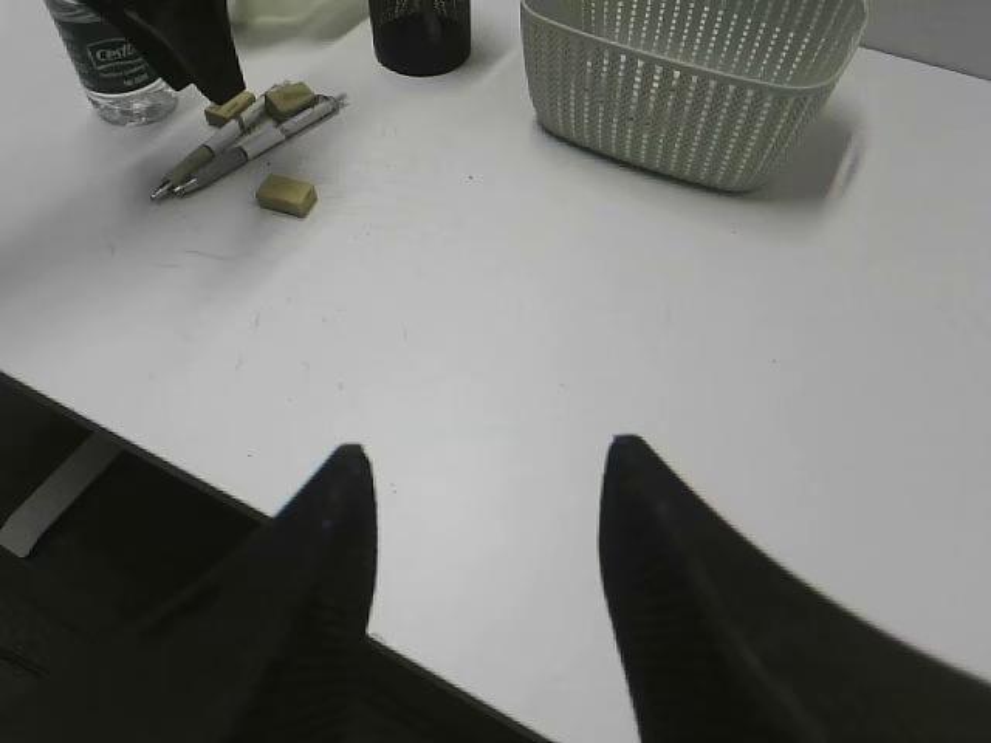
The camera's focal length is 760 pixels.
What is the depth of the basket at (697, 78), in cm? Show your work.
Physical span ≈ 19.2 cm
Opposite edges: (530, 96), (830, 96)
Span in pixels = 830 − 530 = 300 px
Distance from the camera = focal length × physical span / span in pixels = 760 × 19.2 / 300 = 48.6 cm
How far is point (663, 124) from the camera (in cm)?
48.2
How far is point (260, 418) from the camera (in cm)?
40.1
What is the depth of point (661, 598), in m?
0.09
